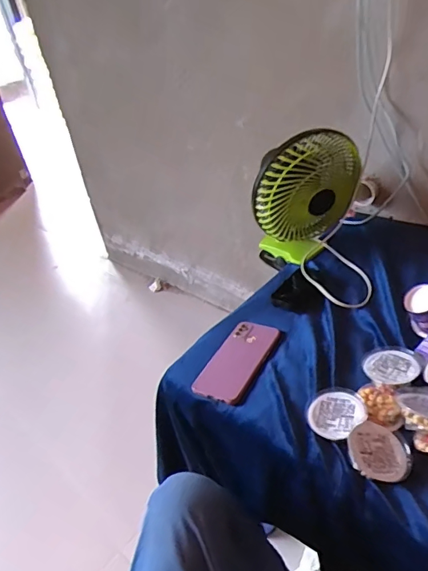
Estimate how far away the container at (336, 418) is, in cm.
57.4
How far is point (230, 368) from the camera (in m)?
0.701
